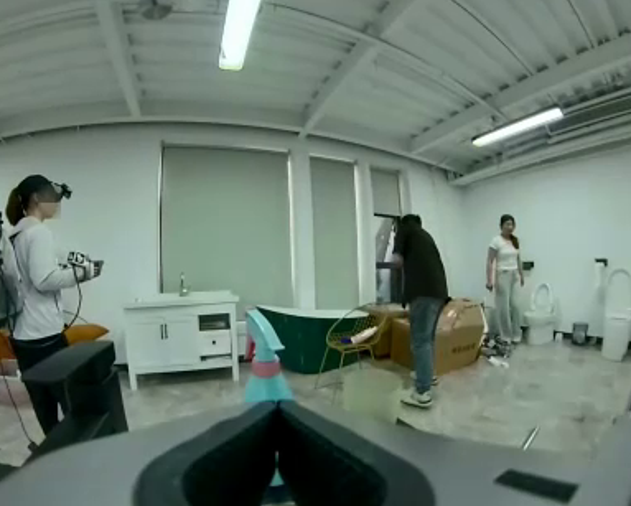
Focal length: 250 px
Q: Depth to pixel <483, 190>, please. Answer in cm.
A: 379.0 cm
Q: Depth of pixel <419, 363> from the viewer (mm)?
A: 1575 mm
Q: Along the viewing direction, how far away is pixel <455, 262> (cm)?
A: 390.3 cm
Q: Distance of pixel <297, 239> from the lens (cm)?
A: 281.5 cm
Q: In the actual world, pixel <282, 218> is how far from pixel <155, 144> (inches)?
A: 64.1 in
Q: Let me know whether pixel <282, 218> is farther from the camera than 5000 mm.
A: no
